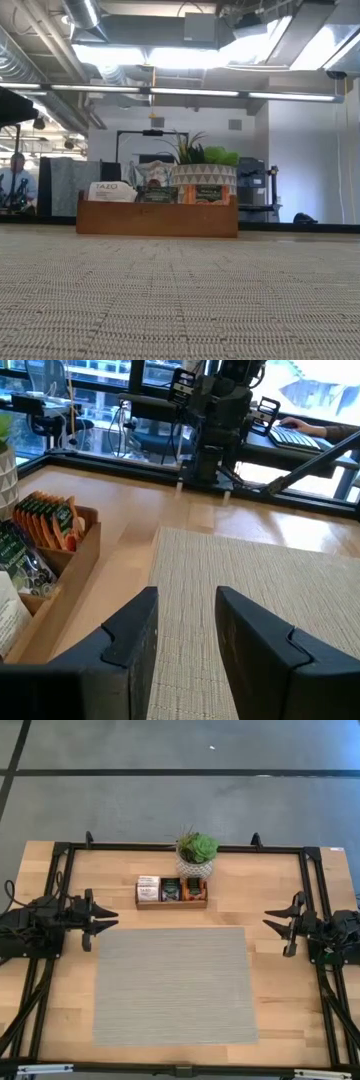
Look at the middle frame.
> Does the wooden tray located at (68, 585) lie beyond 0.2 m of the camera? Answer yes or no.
Yes.
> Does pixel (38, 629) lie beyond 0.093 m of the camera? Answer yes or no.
Yes.
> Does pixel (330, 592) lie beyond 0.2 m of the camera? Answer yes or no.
Yes.
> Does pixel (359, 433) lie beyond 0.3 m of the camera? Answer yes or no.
Yes.
